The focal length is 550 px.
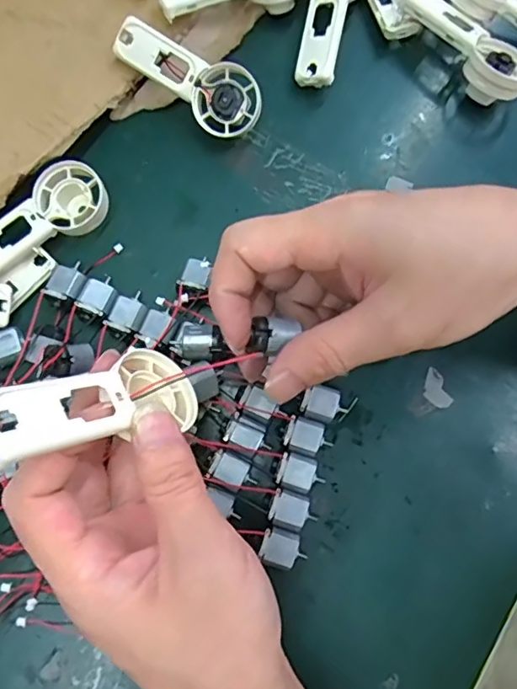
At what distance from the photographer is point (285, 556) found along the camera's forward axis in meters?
0.282

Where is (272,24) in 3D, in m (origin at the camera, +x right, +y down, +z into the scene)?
(0.009, -0.208, 0.356)

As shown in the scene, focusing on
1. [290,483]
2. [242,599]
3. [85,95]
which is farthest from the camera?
[85,95]

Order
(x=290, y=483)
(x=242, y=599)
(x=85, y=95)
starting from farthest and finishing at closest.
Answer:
(x=85, y=95) → (x=290, y=483) → (x=242, y=599)

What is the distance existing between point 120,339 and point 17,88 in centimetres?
16.2

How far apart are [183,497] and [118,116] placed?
256mm

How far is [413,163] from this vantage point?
1.123ft

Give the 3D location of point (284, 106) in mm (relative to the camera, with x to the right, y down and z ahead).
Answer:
(16, -150, 345)

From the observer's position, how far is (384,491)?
303mm

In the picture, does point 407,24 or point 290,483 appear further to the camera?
point 407,24

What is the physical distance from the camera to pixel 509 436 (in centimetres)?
31.2

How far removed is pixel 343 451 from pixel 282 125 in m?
0.203

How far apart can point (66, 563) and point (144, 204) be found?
0.216 metres

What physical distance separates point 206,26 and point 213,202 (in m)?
0.122

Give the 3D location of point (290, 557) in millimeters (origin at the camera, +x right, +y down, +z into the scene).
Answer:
(17, 110, 283)

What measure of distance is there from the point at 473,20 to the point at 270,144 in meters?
0.143

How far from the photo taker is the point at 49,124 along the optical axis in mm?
320

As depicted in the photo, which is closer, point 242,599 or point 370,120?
point 242,599

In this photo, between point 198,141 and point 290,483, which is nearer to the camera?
point 290,483

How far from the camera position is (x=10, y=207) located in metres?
0.308

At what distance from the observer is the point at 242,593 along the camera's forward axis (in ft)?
0.608

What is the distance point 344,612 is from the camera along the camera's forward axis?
0.296 m

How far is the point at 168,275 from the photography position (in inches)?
12.85
